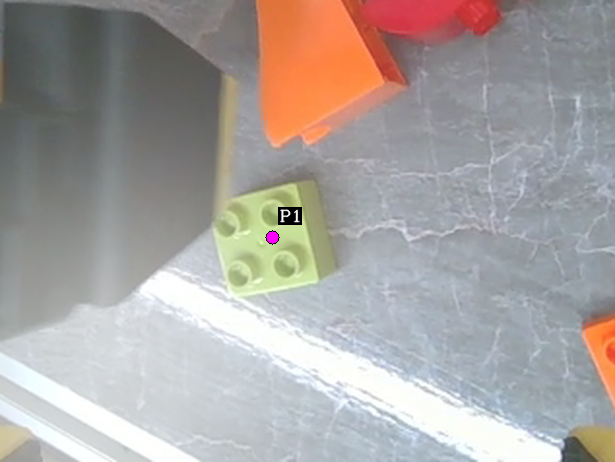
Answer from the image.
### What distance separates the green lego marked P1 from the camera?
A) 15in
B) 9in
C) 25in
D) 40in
B) 9in

